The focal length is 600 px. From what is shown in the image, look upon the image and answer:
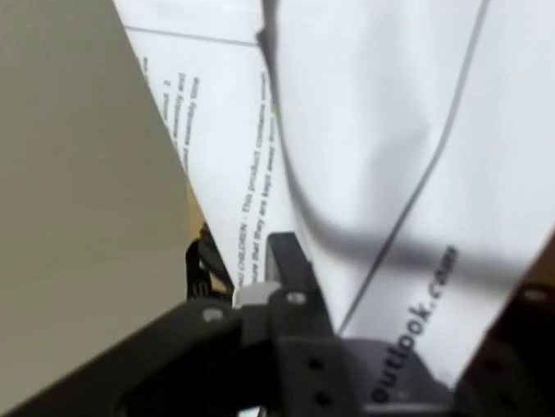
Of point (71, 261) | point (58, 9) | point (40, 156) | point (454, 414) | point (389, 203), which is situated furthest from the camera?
point (71, 261)

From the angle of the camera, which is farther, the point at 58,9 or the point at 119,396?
the point at 58,9

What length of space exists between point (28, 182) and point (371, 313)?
1.312 meters

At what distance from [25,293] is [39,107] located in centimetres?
54.3

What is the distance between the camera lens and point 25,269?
1.462 meters

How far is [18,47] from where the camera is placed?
1081mm

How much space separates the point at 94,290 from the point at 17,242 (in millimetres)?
235

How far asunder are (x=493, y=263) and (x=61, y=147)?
1.276 metres

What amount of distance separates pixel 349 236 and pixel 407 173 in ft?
0.057

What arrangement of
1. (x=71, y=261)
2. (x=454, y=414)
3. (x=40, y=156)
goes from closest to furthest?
(x=454, y=414)
(x=40, y=156)
(x=71, y=261)

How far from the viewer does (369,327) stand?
0.119 meters

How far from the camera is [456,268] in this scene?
0.103m

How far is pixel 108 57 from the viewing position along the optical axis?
3.834 ft

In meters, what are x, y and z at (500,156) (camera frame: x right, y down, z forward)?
(0.033, -0.008, 0.096)

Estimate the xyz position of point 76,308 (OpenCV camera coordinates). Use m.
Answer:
(-0.508, 0.252, 1.467)

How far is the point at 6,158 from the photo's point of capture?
48.54 inches

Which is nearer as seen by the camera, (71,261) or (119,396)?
(119,396)

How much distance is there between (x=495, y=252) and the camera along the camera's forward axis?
0.098 metres

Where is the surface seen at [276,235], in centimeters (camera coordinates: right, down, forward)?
(-0.1, 0.8, 16.8)

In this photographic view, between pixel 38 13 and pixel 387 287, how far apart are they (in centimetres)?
110.8

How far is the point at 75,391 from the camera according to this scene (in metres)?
0.094

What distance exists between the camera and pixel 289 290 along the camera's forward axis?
134 mm
